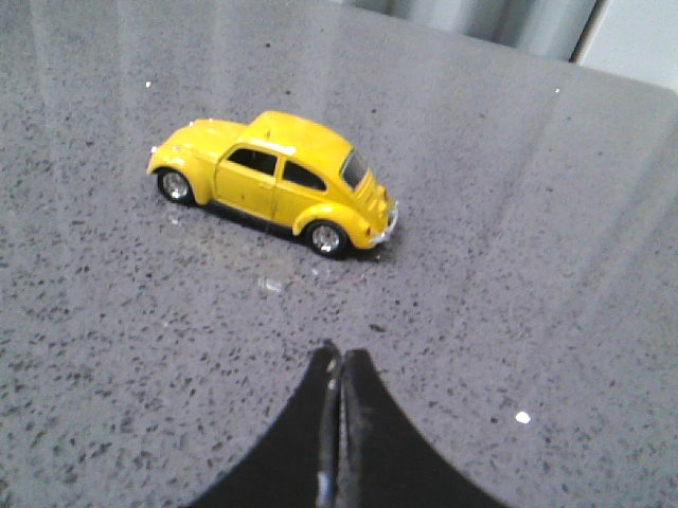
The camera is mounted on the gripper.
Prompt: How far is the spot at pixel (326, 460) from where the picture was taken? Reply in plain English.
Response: Approximately 7.1 cm.

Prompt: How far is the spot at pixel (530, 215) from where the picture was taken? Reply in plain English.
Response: Approximately 28.7 cm.

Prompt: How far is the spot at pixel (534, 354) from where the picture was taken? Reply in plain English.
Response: Approximately 19.9 cm.

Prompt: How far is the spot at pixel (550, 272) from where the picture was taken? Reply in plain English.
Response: Approximately 24.6 cm.

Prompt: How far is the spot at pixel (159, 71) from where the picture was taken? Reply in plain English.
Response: Approximately 33.7 cm.

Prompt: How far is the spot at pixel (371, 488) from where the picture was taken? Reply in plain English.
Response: Approximately 6.5 cm.

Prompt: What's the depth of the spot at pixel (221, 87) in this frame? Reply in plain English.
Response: The camera is 33.8 cm from the spot at pixel (221, 87).

